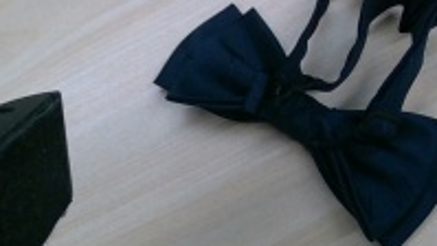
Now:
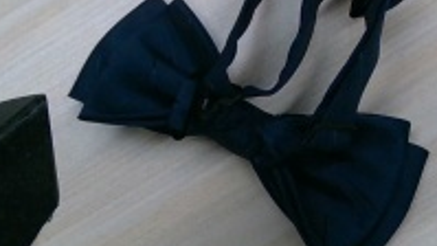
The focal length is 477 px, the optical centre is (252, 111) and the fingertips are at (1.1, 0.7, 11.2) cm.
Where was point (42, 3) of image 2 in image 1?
[134, 6]
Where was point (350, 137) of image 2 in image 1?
[396, 128]
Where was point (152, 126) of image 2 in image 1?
[228, 110]
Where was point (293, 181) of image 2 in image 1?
[345, 161]
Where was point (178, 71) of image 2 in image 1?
[251, 67]
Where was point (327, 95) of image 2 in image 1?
[377, 95]
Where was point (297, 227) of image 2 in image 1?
[344, 204]
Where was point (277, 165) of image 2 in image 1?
[333, 148]
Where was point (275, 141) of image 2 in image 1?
[332, 128]
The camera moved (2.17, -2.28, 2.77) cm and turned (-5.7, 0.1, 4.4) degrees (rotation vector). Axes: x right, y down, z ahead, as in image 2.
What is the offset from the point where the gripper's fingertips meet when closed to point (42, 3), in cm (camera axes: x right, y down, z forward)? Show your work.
Match in image 1: (134, 6)
Lens distortion: small
Corrected for the turn = (134, 6) rotated by (5.7, -0.1, -4.4) degrees = (120, -35)
Parallax in x = 120 - 42 = 78 px
Pixels from centre = 120 - 252 = -132 px
Depth = (focal length * move right - pixels from centre * move ahead) / parallax = (477 * 2.17 - (-132) * 2.77) / 78 = (1035.09 - (-365.64)) / 78 = 1400.73 / 78 = 18.0 cm
Right of the camera = (x - centre x) * depth / focal length = (42 - 252) * 18.0 / 477 = -7.9 cm
Down from the camera = (y - centre y) * depth / focal length = (3 - 111) * 18.0 / 477 = -4.1 cm
Offset = (right, down, depth) - fingertips = (-7.9, -4.1, 18.0) - (1.1, 0.7, 11.2) = (-9.0, -4.8, 6.8) cm
Would the fingertips close on that exact spot? no
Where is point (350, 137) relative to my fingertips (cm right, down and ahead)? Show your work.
Match in image 1: (396, 128)
Lens distortion: small
Corrected for the turn = (396, 128) rotated by (5.7, -0.1, -4.4) degrees = (395, 69)
Parallax in y = 69 - 137 = -68 px
Pixels from centre = 69 - 111 = -42 px
Depth = (focal length * move down - pixels from centre * move ahead) / parallax = (477 * (-2.28) - (-42) * 2.77) / (-68) = (-1087.56 - (-116.34)) / (-68) = -971.22 / (-68) = 14.3 cm
Right of the camera = (x - centre x) * depth / focal length = (350 - 252) * 14.3 / 477 = 2.9 cm
Down from the camera = (y - centre y) * depth / focal length = (137 - 111) * 14.3 / 477 = 0.8 cm
Offset = (right, down, depth) - fingertips = (2.9, 0.8, 14.3) - (1.1, 0.7, 11.2) = (1.8, 0.1, 3.1) cm
Would the fingertips close on that exact spot? no
